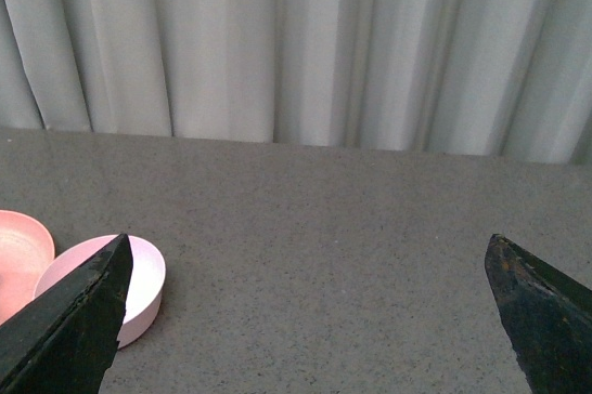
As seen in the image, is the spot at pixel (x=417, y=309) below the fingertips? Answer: Yes.
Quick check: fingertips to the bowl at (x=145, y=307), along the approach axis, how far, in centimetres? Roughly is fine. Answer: 18 cm.
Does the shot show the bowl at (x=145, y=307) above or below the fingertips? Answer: Below.
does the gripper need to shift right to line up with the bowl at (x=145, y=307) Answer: No.
